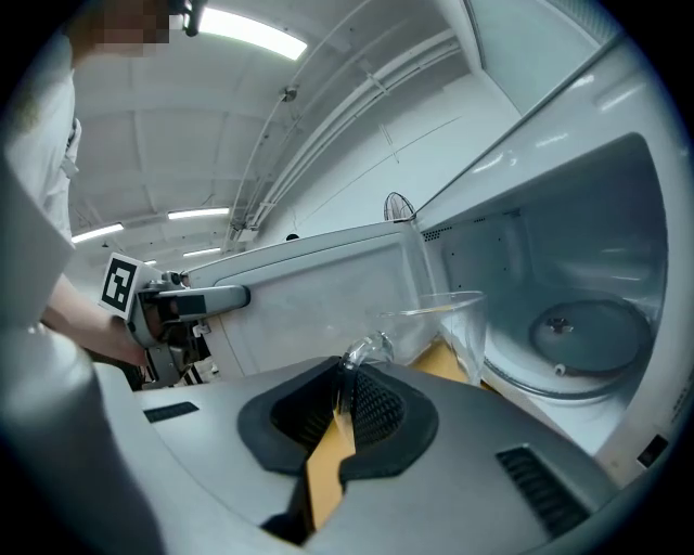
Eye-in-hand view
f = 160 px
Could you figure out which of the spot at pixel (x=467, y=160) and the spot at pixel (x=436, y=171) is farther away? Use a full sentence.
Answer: Given the spot at pixel (x=467, y=160) and the spot at pixel (x=436, y=171), the farther one from the lens is the spot at pixel (x=436, y=171).
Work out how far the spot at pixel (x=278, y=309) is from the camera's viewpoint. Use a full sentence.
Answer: Measured from the camera, the spot at pixel (x=278, y=309) is 189 mm away.
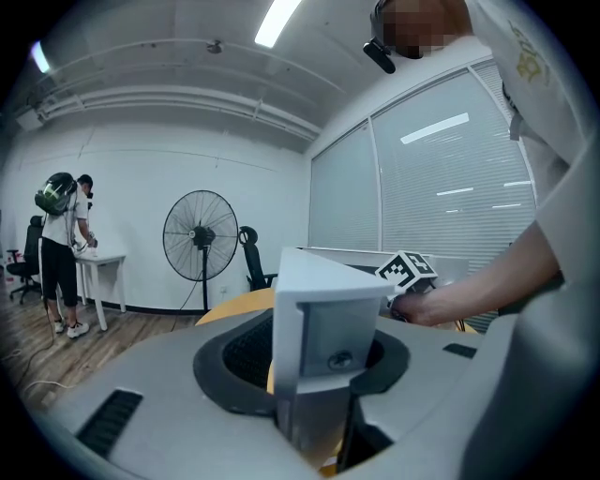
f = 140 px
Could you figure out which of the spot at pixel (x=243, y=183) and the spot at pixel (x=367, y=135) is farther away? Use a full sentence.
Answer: Given the spot at pixel (x=243, y=183) and the spot at pixel (x=367, y=135), the farther one from the lens is the spot at pixel (x=243, y=183).
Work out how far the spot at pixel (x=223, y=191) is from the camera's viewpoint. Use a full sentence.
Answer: Measured from the camera, the spot at pixel (x=223, y=191) is 1668 mm away.
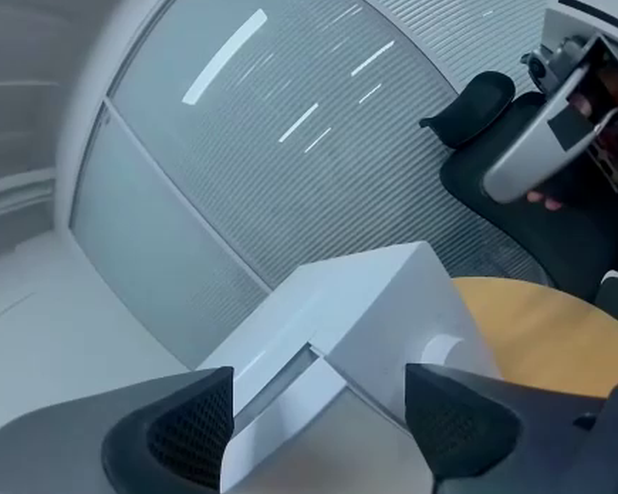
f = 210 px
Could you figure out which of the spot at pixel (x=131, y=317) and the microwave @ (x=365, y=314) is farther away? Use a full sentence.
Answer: Given the spot at pixel (x=131, y=317) and the microwave @ (x=365, y=314), the farther one from the lens is the spot at pixel (x=131, y=317).
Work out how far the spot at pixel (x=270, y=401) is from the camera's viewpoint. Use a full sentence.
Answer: Measured from the camera, the spot at pixel (x=270, y=401) is 110 mm away.
